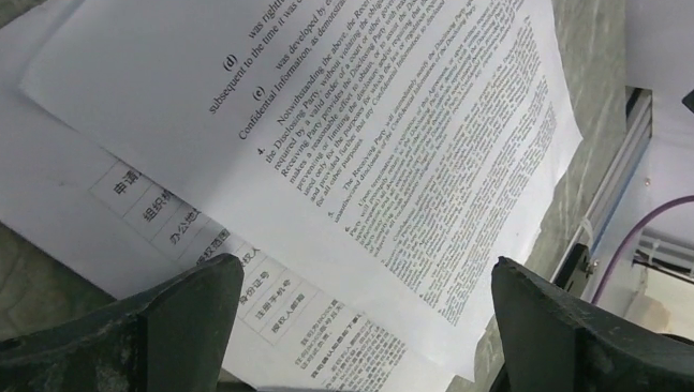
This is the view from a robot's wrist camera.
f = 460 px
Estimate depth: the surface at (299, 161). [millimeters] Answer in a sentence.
The estimated depth of the surface at (299, 161) from the camera is 167 mm.
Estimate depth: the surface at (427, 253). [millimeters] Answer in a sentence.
The estimated depth of the surface at (427, 253) from the camera is 245 mm.
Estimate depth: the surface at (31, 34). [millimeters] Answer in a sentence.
The estimated depth of the surface at (31, 34) from the camera is 106 mm.
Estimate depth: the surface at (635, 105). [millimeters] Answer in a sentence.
The estimated depth of the surface at (635, 105) from the camera is 480 mm.
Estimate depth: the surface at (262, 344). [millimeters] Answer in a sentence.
The estimated depth of the surface at (262, 344) from the camera is 179 mm.
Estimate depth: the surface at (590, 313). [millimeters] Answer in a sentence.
The estimated depth of the surface at (590, 313) from the camera is 92 mm.
